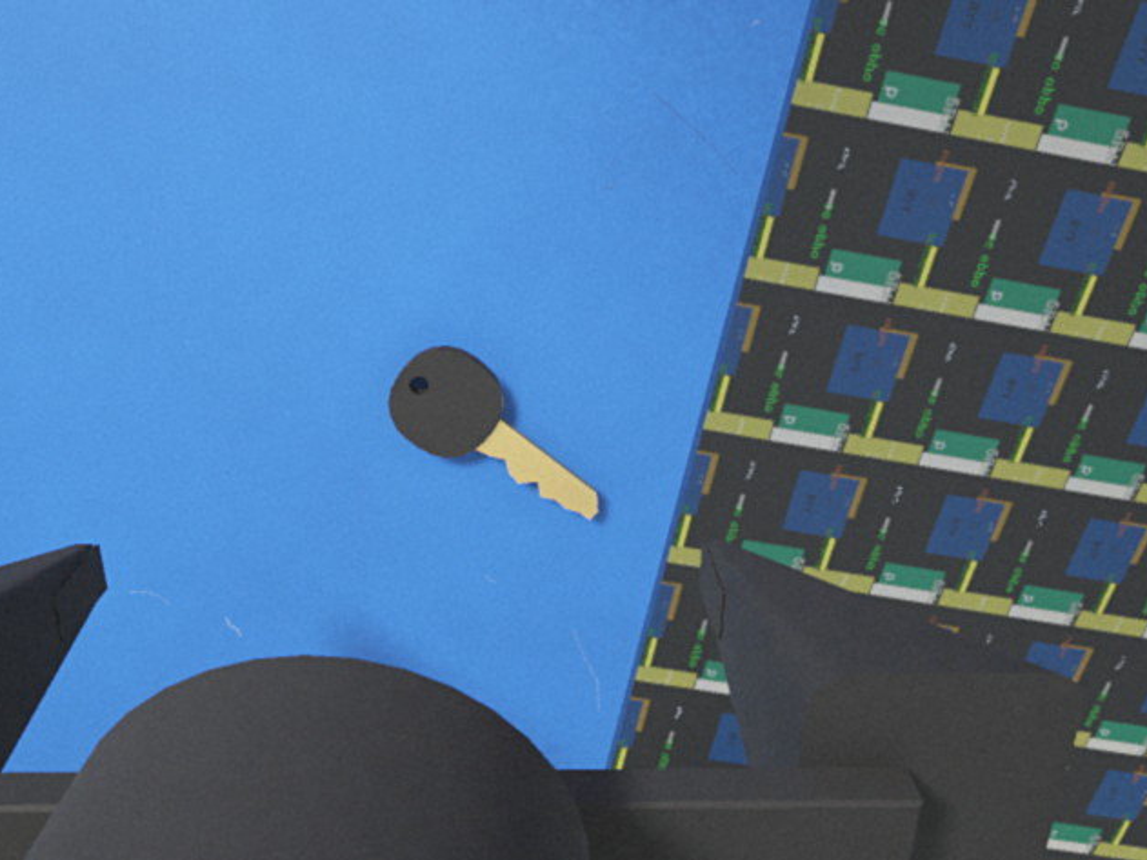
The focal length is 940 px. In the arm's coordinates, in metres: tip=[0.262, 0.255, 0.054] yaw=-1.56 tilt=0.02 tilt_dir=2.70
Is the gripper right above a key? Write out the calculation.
Key: pixel (477, 424)
Where the gripper would land: (427, 465)
Offset right in the image ≈ 0.011 m
Offset up in the image ≈ 0.011 m
Image right, in the arm's axes = (cos(yaw), sin(yaw)) = (cos(-1.56), sin(-1.56)) = (0.011, -1.000)
Image up, in the arm's axes = (-sin(yaw), cos(yaw)) = (1.000, 0.011)
Move = offset right * image right + offset up * image up = 0.011 * (0.011, -1.000) + 0.011 * (1.000, 0.011) = (0.011, -0.011) m
Target = tip + move = (0.262, 0.255) + (0.011, -0.011) = (0.273, 0.244) m
Length of the move = sqrt(0.011^2 + (-0.011)^2) = 0.016 m
Lined up (within 0.02 m)? 0.016 < 0.02, so yes
